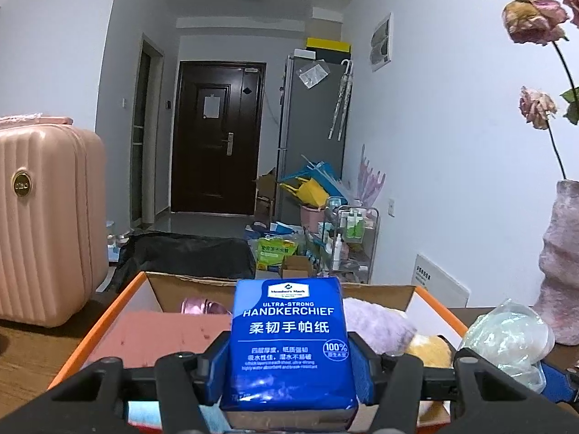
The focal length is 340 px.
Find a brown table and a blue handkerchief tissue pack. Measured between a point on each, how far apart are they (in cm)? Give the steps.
Brown table: at (10, 376), depth ≈ 24.2 cm
Blue handkerchief tissue pack: at (290, 344), depth ≈ 13.9 cm
Offset in the image plane ≈ 29.7 cm
Depth offset = 24.2 − 13.9 = 10.3 cm
Total distance = √(offset in the image plane² + depth offset²) = √(29.7² + 10.3²) = 31.4 cm
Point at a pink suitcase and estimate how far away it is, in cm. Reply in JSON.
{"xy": [14, 221], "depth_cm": 27.7}
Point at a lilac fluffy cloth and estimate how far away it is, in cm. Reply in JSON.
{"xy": [377, 326], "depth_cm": 23.4}
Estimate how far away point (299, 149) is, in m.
2.82
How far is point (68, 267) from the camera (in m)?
0.32
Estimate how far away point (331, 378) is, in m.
0.13
